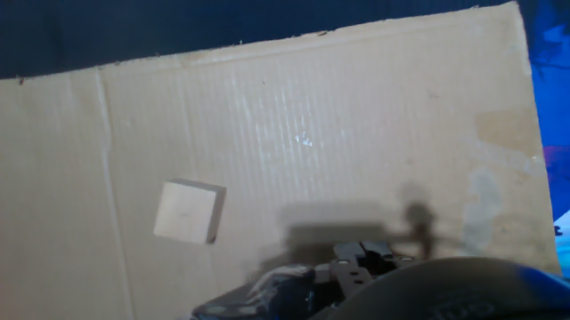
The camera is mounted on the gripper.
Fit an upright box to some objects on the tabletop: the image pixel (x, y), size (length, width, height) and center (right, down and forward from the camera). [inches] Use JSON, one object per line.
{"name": "wooden block", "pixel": [189, 211], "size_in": [2.4, 2.2, 1.6], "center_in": [-3.6, 1.9, 15.3]}

